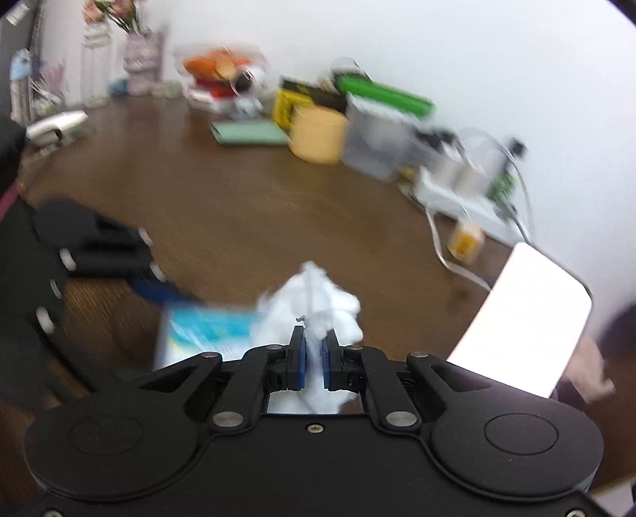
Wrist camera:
depth at point 169,289 ... 180 mm
depth of point 367,213 ... 388 mm
point 202,283 depth from viewpoint ... 244 mm
point 496,229 camera depth ... 402 mm
point 348,458 z distance from camera ... 43 mm
